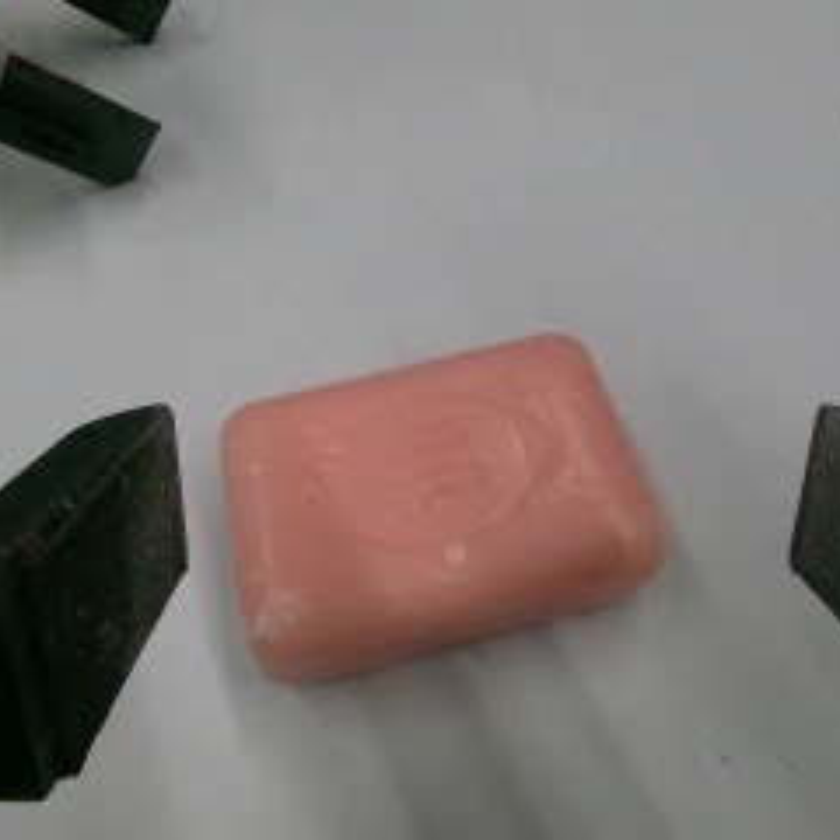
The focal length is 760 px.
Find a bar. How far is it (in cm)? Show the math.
Location: (439, 502)
Edge pixels: (234, 555), (634, 455)
Size in the image = sqrt((634 - 234)^2 + (555 - 455)^2) = 412 px
Actual size: about 7.6 cm
Distance from the camera = focal length * actual size / size in the image = 760 * 7.6 / 412 = 14.0 cm
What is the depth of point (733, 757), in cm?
13.6
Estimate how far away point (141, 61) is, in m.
0.264
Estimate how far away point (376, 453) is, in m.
0.142
